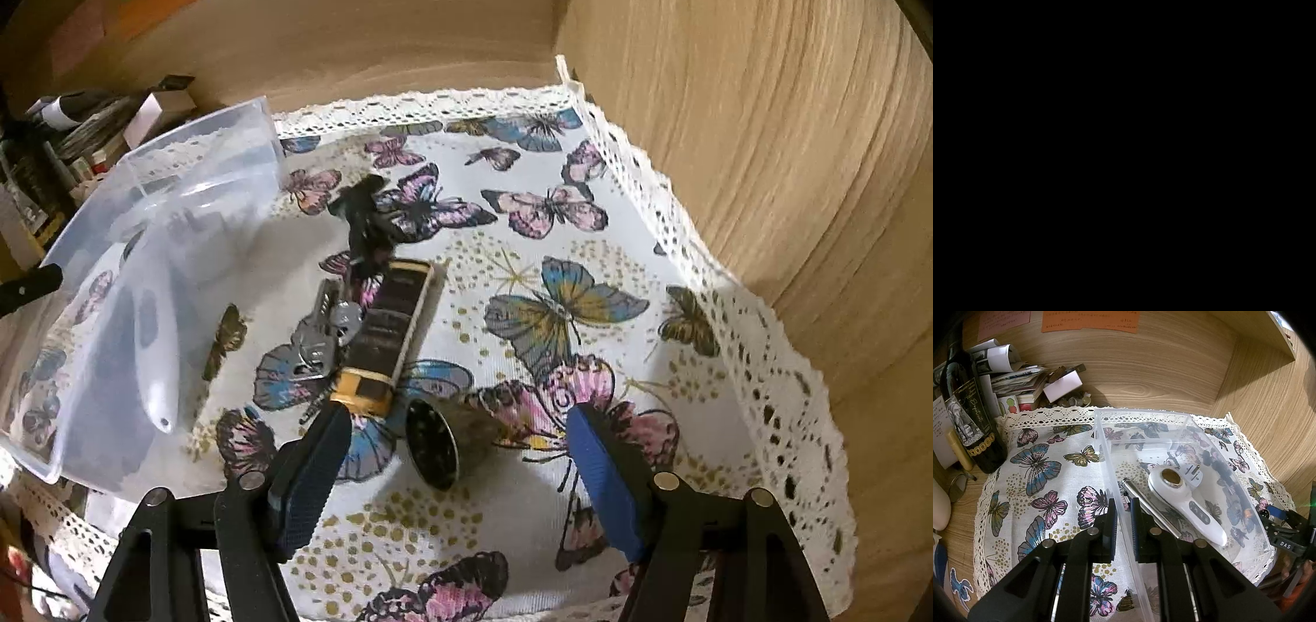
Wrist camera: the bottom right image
In the actual world, the gold disc seen at <1171, 476> is how far from the white plug seen at <1195, 476>? Use metres. Tell me briefly.
Approximately 0.051 metres.
How much jaw opening does the gold disc seen at <1171, 476> require? Use metres. Answer in a sentence.
It measures about 0.030 metres.
